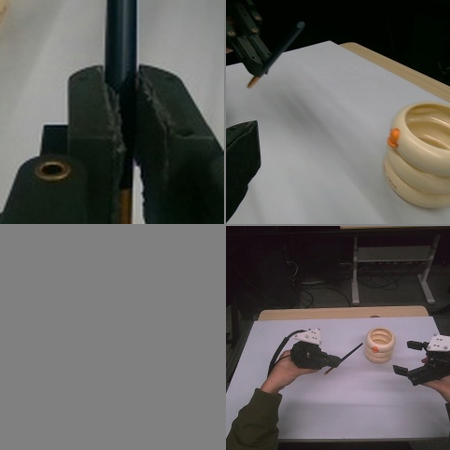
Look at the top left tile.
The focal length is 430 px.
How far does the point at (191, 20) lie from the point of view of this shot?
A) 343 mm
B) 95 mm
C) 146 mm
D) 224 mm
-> A)
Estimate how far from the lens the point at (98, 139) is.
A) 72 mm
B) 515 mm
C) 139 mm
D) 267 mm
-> A)
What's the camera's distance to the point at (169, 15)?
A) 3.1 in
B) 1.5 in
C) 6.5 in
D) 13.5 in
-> D)
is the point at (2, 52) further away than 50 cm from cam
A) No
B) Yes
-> A)
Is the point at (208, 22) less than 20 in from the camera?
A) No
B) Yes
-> B)
